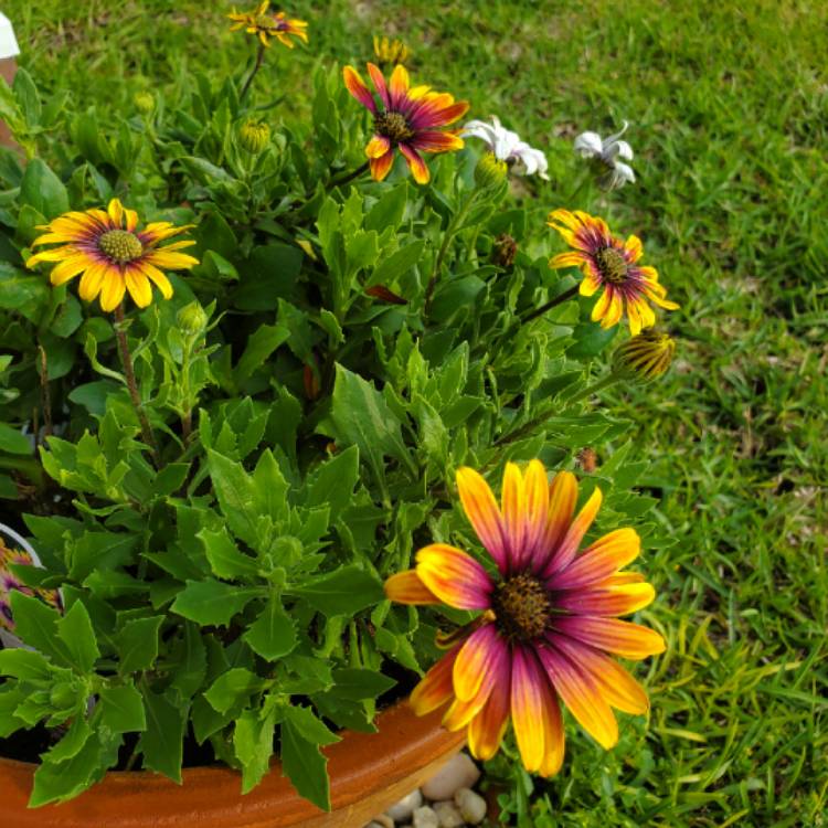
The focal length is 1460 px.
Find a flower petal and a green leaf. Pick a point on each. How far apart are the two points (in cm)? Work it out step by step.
Flower petal: at (612, 635), depth ≈ 34.8 cm
Green leaf: at (367, 423), depth ≈ 43.0 cm
Gap in the image plane ≈ 7.9 cm
Depth gap = 43.0 − 34.8 = 8.2 cm
Distance = √(gap in the image plane² + depth gap²) = √(7.9² + 8.2²) = 11.4 cm
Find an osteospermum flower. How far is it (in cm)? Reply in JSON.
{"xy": [533, 619], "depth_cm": 35.3}
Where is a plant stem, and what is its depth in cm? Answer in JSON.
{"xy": [133, 382], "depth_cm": 41.2}
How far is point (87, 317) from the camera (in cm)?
47.9
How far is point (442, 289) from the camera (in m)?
0.50
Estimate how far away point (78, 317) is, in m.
0.47
